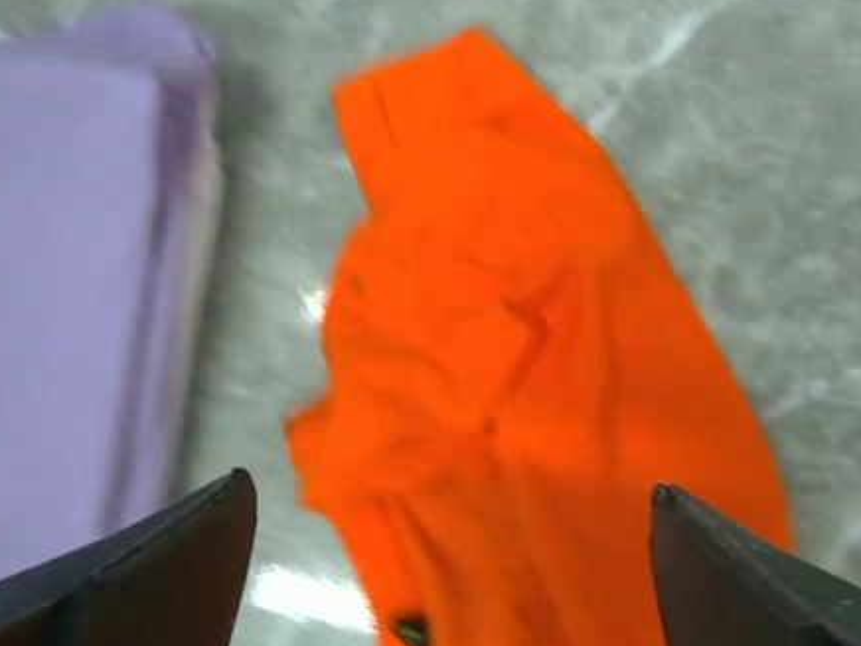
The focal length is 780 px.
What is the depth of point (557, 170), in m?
0.289
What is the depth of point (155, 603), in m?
0.105
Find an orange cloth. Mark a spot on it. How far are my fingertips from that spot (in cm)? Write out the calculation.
Where the fingertips would meet: at (450, 498), depth ≈ 14.9 cm
Orange cloth: at (530, 372), depth ≈ 28.2 cm
Ahead = object depth − fingertip depth = 28.2 − 14.9 = 13.3 cm
Right of the fingertips ≈ 2.4 cm
Down from the fingertips ≈ -3.0 cm
Straight-line distance = √(ahead² + right² + down²) = √(13.3² + 2.4² + (-3.0)²) = 13.8 cm
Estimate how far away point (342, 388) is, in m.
0.283
